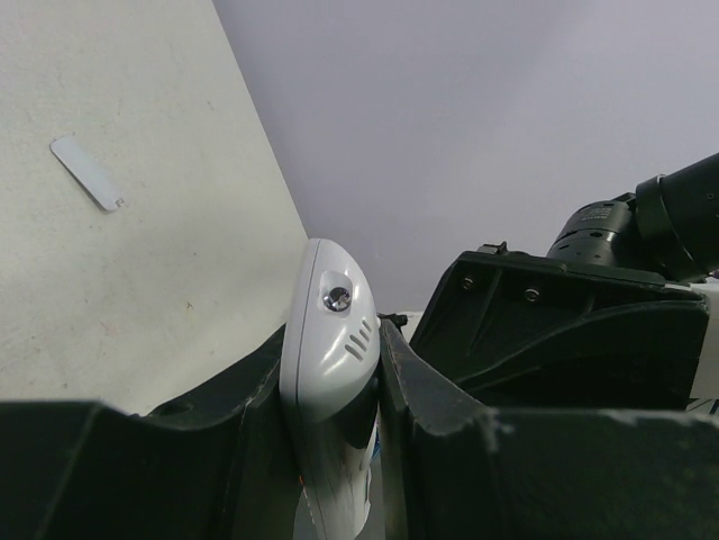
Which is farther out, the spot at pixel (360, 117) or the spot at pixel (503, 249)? the spot at pixel (360, 117)
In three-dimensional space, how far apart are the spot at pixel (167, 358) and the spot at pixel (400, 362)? roughly 30.9 cm
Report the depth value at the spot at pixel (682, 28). roughly 66.5 cm
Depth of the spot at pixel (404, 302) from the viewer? roughly 84.8 cm
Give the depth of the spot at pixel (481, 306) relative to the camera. roughly 19.3 cm
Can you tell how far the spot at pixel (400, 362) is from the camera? roughly 10.2 cm
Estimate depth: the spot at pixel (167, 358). roughly 35.9 cm
